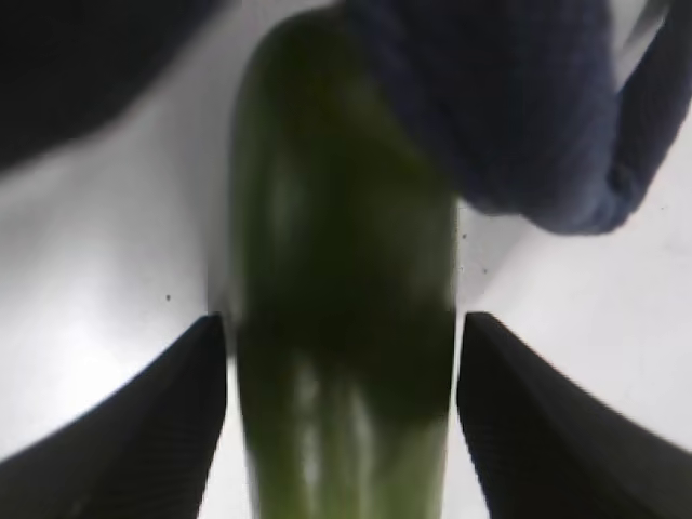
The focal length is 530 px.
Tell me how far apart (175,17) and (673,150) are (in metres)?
0.122

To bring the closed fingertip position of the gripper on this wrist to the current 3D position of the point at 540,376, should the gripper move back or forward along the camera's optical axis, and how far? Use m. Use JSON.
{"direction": "back", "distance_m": 0.031}

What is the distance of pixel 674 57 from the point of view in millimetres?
118

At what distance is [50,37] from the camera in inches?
3.99

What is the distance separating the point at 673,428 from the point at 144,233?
180 mm

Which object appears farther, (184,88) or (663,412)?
(663,412)

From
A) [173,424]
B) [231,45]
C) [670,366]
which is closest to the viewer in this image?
[173,424]

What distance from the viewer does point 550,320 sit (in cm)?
15.2

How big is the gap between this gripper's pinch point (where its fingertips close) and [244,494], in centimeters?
6.9

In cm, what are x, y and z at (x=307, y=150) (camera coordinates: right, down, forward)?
(-0.8, -1.7, 10.1)

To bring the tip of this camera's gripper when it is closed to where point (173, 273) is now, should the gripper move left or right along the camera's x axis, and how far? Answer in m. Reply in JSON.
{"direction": "left", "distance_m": 0.040}

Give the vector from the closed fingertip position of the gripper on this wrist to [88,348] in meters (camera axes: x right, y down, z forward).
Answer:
(-0.062, 0.001, 0.009)

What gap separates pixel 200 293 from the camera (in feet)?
0.424

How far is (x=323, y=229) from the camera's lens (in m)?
0.102

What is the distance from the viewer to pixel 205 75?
10.9cm

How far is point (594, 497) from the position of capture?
63 millimetres

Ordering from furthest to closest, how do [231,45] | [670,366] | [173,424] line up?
[670,366] > [231,45] > [173,424]

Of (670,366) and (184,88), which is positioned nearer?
(184,88)

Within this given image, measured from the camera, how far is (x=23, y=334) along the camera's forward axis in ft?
0.411

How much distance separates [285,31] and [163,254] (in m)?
0.057

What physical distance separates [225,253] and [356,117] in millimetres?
47

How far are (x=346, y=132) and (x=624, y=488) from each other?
71mm

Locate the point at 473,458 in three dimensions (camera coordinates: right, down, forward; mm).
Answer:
(26, 46, 112)

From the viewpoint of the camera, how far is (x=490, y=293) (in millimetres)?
144

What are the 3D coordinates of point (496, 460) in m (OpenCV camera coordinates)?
(0.027, 0.041, 0.098)
